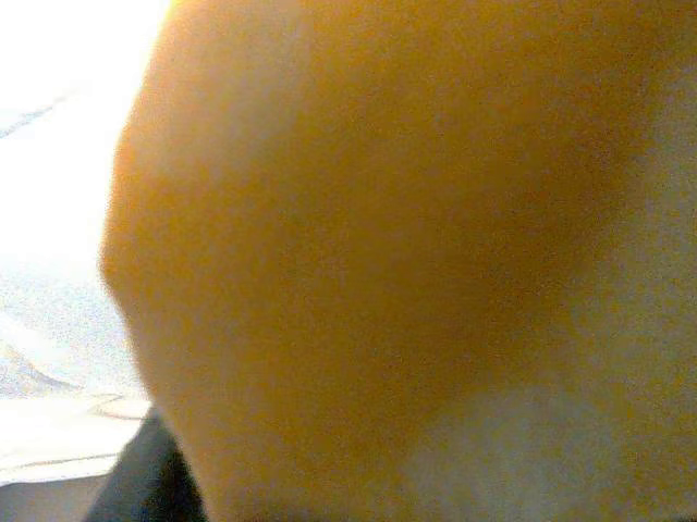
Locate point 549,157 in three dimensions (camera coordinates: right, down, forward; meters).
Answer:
(0.032, -0.016, 0.070)

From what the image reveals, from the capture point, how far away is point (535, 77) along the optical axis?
0.069 metres

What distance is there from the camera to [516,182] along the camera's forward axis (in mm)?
70

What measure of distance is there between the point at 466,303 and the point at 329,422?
2.7 centimetres

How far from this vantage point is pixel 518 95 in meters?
0.069

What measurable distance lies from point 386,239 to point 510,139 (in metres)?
0.025

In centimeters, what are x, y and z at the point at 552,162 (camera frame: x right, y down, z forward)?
(3.2, -1.5, 7.0)

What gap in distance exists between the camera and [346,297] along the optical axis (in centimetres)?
6.8

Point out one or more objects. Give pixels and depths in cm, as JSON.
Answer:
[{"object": "yellow fabric", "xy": [414, 251], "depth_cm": 6.9}]

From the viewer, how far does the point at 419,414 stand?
0.219 feet

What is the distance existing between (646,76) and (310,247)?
0.055 metres

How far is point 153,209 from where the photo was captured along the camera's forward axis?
0.228ft

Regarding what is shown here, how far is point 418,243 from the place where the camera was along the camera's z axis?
0.228ft

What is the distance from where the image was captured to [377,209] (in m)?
0.071

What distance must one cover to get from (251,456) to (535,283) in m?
0.051
